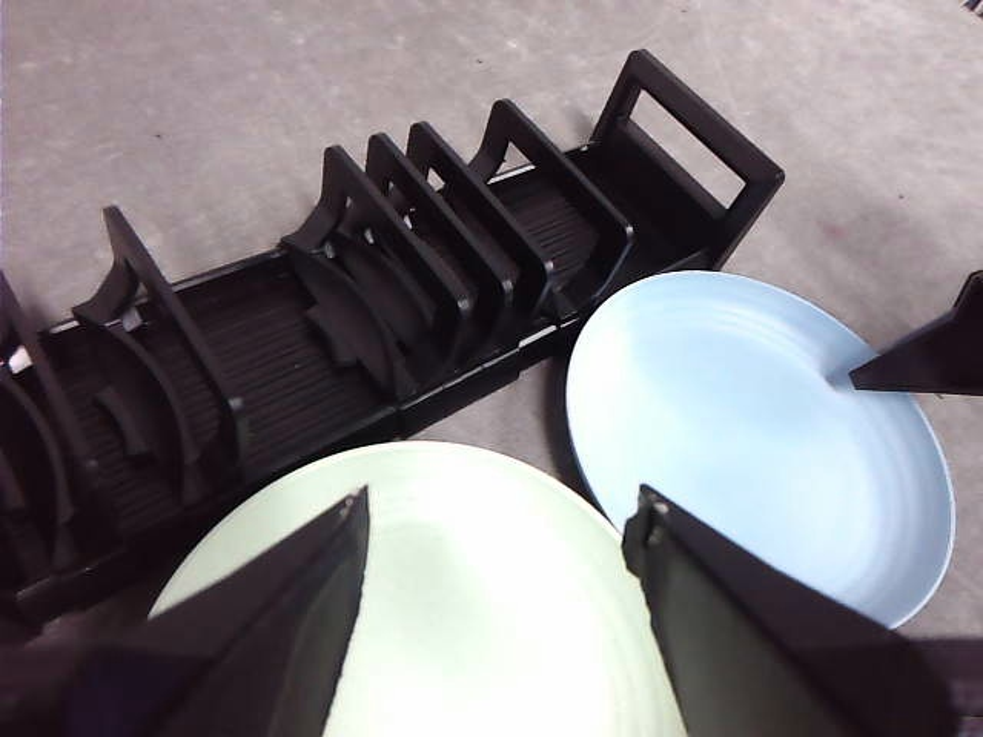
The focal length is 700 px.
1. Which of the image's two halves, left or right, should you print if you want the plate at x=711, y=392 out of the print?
Left.
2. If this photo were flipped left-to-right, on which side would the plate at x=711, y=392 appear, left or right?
Left.
